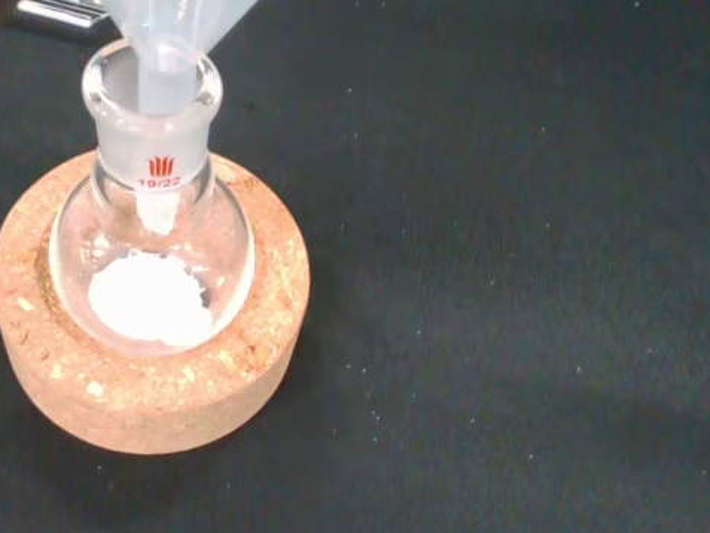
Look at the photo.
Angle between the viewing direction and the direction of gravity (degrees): 34
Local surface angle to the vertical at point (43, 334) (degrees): 76
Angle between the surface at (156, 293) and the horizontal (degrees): 51
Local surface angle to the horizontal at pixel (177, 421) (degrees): 88
